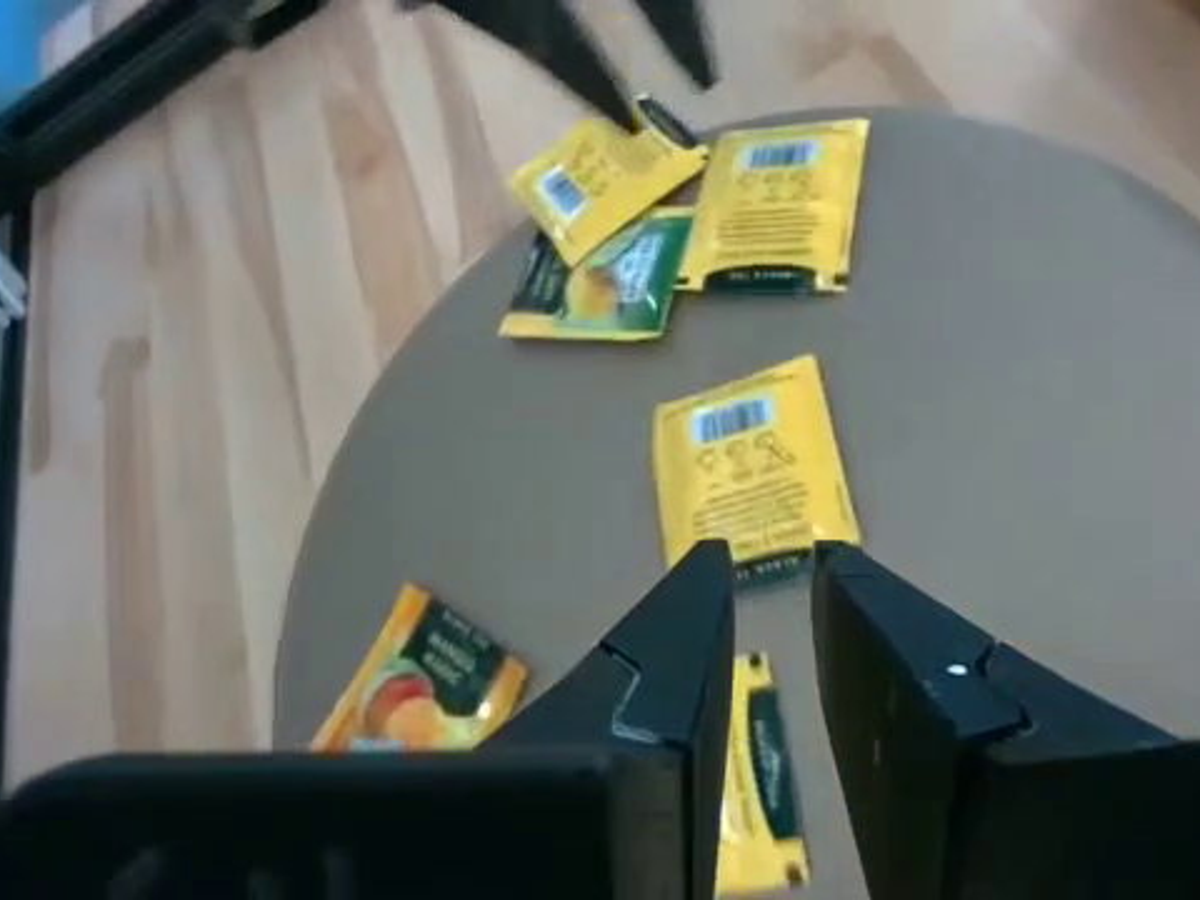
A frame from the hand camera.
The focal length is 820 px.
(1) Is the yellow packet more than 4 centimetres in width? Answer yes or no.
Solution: Yes
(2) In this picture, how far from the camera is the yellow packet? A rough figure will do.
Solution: 27 centimetres
